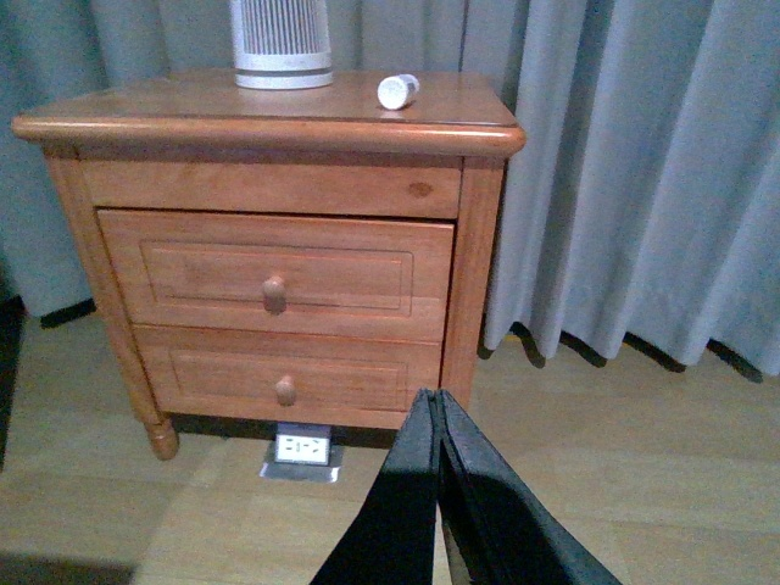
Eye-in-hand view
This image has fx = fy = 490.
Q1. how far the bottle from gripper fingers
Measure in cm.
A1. 43

